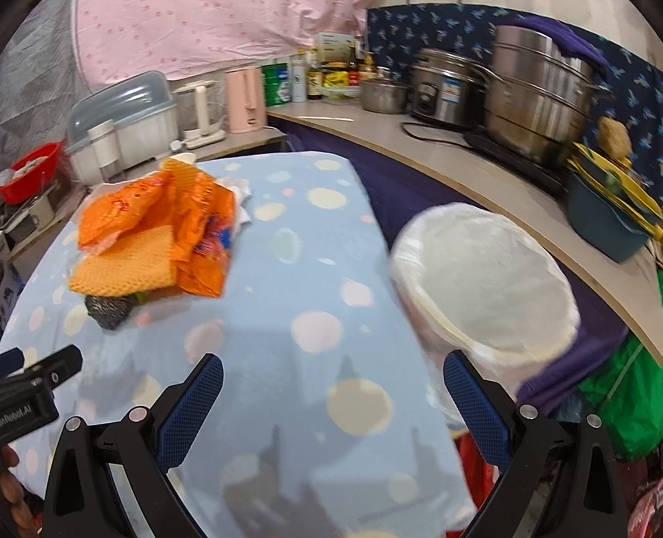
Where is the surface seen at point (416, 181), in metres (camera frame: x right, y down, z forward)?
(0.192, -0.201, 0.578)

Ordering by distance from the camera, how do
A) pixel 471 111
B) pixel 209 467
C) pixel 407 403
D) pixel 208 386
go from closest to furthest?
pixel 208 386 < pixel 209 467 < pixel 407 403 < pixel 471 111

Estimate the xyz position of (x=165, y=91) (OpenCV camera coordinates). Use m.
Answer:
(-0.537, -0.580, 0.617)

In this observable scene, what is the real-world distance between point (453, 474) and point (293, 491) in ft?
0.416

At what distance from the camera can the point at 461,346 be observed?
21.0cm

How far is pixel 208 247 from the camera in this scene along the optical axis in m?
0.281

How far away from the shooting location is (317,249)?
335 millimetres

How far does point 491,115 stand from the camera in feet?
1.604

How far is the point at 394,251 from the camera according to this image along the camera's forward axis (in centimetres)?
28.1

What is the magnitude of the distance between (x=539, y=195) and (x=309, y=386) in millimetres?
558

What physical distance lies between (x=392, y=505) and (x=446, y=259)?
359mm

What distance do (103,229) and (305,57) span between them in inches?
47.44

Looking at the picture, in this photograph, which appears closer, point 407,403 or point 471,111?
point 407,403

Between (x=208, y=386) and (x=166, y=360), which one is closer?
(x=208, y=386)

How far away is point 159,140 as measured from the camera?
2.172 feet

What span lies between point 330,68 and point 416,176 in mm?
802

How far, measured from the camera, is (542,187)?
45.5 cm

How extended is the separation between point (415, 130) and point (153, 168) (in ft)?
2.521

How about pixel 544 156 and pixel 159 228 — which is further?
pixel 544 156

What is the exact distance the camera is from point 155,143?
0.658m

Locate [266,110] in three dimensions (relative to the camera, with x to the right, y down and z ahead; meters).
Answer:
(-0.243, -0.590, 0.868)

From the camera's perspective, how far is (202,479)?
0.143 metres

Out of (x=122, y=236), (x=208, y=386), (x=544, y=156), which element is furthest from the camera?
(x=544, y=156)
